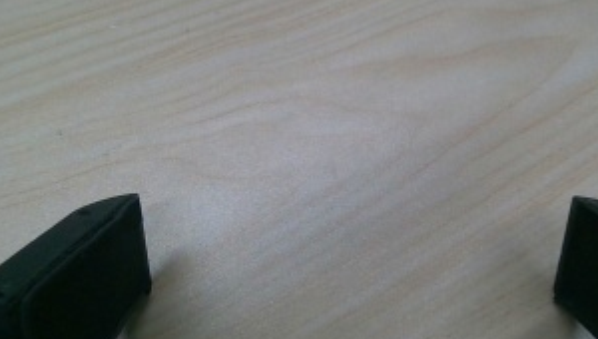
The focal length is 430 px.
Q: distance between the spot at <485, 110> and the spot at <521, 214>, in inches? 1.3 inches.
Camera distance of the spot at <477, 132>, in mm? 118 millimeters.
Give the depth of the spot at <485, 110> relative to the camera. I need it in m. 0.121 meters.
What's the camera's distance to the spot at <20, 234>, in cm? 10.9 centimeters.
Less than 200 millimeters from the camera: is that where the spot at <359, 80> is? Yes.
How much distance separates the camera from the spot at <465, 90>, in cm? 12.5 centimeters.
